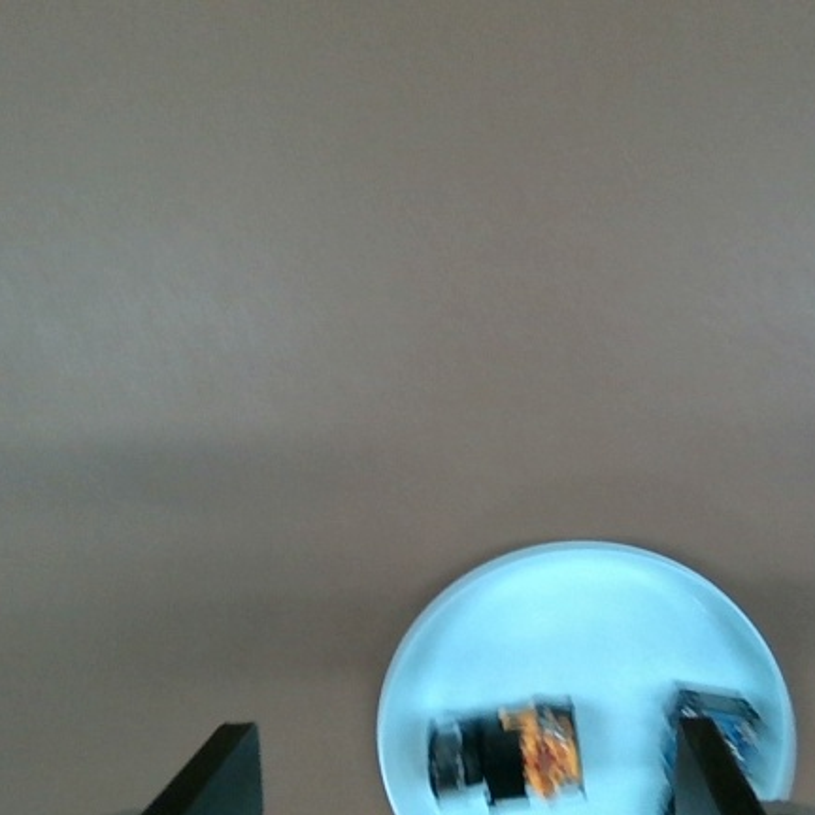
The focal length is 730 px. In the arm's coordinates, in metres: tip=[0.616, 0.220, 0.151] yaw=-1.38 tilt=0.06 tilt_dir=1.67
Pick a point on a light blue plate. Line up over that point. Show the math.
Light blue plate: at (597, 623)
Going straight down, the gripper lands at: (515, 570)
Offset right in the picture ≈ 0.036 m
Offset up in the picture ≈ -0.027 m
Picture right, in the arm's axes = (cos(yaw), sin(yaw)) = (cos(-1.38), sin(-1.38)) = (0.190, -0.982)
Picture up, in the arm's axes = (-sin(yaw), cos(yaw)) = (0.982, 0.190)
Move = offset right × picture right + offset up × picture up = 0.036 × (0.190, -0.982) + (-0.027) × (0.982, 0.190) = (-0.020, -0.040) m
New position = tip + move = (0.616, 0.220) + (-0.020, -0.040) = (0.596, 0.180) m
Length of the move = √((-0.020)² + (-0.040)²) = 0.045 m
Lined up before moving (within 0.02 m)? 0.045 ≥ 0.02, so no
